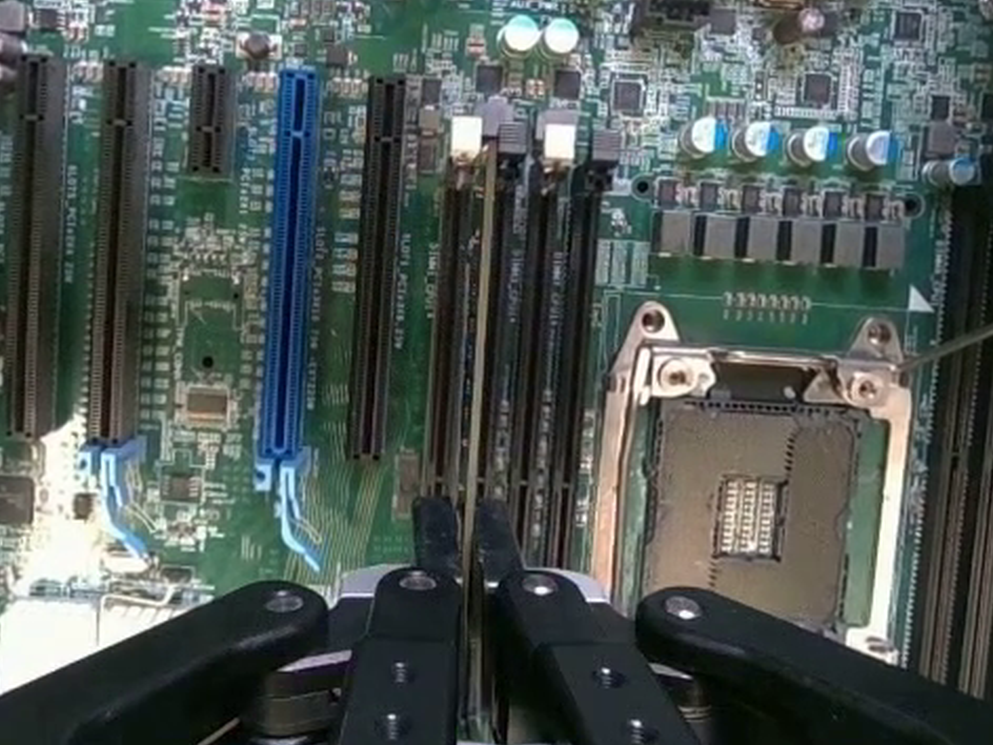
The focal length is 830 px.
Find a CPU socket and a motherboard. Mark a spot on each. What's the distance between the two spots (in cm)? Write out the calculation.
CPU socket: pixel (750, 506), depth ≈ 20.2 cm
Motherboard: pixel (205, 325), depth ≈ 19.9 cm
Difference across the image ≈ 14.0 cm
Depth difference = 20.2 − 19.9 = 0.3 cm
Straight-line distance = √(difference across the image² + depth difference²) = √(14.0² + 0.3²) = 14.0 cm
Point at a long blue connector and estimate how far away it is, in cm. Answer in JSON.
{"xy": [289, 266], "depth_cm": 19.3}
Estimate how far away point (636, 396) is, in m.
0.199
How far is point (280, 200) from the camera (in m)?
0.190
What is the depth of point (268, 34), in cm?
19.6
